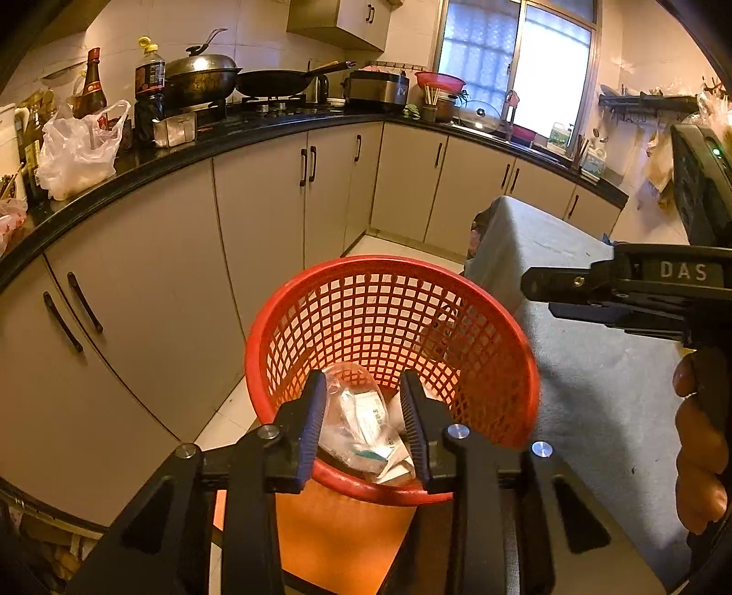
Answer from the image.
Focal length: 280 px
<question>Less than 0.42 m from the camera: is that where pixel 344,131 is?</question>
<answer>no</answer>
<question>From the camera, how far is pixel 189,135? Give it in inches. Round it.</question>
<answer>Maybe 16 in.</answer>
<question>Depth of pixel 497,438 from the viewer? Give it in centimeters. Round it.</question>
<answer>It's 17 cm away.</answer>
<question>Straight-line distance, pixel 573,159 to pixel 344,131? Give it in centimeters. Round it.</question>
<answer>Close to 154 cm.</answer>
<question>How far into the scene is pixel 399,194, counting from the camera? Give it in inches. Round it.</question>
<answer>About 60 in from the camera.</answer>
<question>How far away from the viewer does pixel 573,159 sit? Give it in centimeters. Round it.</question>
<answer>Approximately 130 cm.</answer>
